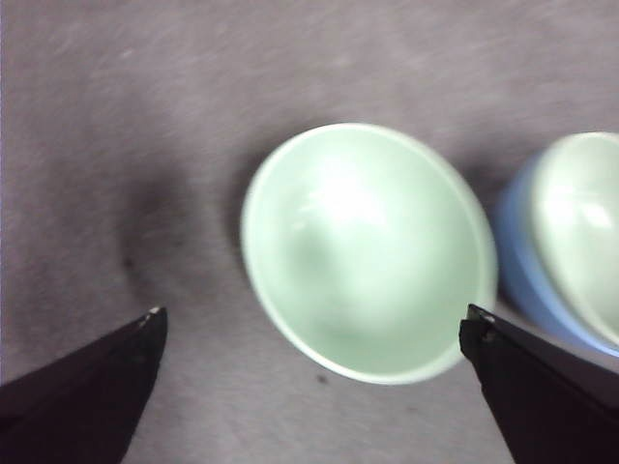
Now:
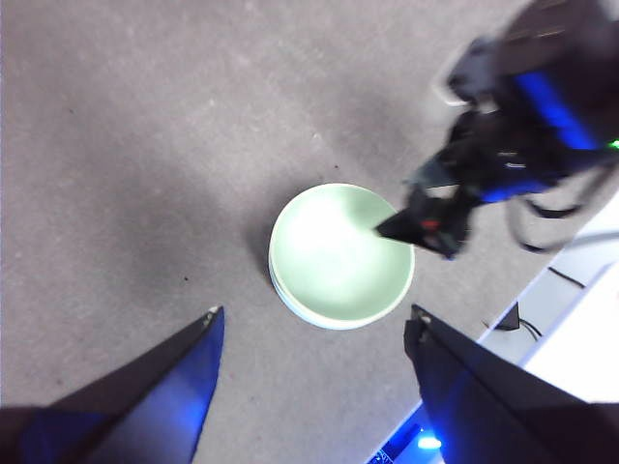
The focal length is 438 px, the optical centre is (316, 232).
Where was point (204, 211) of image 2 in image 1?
[398, 112]
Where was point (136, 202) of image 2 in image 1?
[315, 62]
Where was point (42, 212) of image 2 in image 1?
[186, 16]
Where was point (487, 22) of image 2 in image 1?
out of view
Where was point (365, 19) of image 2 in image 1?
out of view
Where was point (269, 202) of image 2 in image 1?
[482, 138]
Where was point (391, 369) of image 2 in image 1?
on the gripper
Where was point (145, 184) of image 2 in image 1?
[332, 44]
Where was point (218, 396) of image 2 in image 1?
on the gripper
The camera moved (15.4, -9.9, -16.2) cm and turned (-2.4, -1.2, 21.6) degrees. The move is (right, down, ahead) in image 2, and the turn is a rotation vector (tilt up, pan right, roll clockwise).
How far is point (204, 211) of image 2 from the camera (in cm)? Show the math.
In image 1: (398, 112)
Lens distortion: small
With the camera's turn undone = (398, 112) rotated by (2.4, 1.2, -21.6) degrees = (354, 68)
Disparity in x = 354 - 204 = 150 px
Pixels from centre = 354 - 316 = 38 px
Depth = (focal length * move right - pixels from centre * move ahead) / disparity = (438 * 15.4 - 38 * (-16.2)) / 150 = (6745.2 - (-615.6)) / 150 = 7360.8 / 150 = 49.1 cm
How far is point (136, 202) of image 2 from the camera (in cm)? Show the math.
In image 1: (315, 62)
Lens distortion: small
With the camera's turn undone = (315, 62) rotated by (2.4, 1.2, -21.6) degrees = (257, 52)
Disparity in y = 52 - 202 = -150 px
Pixels from centre = 52 - 232 = -180 px
Depth = (focal length * move down - pixels from centre * move ahead) / disparity = (438 * (-9.9) - (-180) * (-16.2)) / (-150) = (-4336.2 - 2916) / (-150) = -7252.2 / (-150) = 48.3 cm
